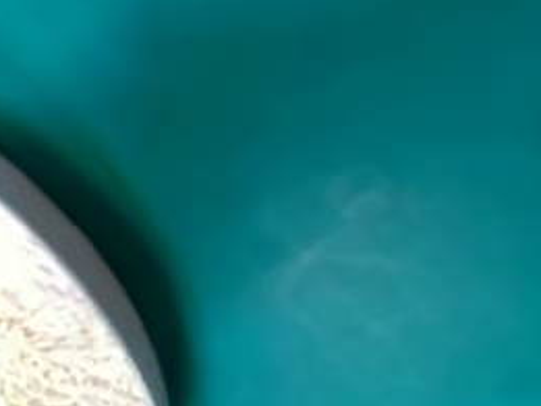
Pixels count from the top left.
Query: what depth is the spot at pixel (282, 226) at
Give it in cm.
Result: The spot at pixel (282, 226) sits about 14.4 centimeters away.
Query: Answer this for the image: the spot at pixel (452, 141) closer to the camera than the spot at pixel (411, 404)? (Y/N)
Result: Y
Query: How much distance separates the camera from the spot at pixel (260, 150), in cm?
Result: The depth is 13.8 centimeters.
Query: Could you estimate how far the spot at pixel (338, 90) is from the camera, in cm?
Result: Looks like 12.8 centimeters.
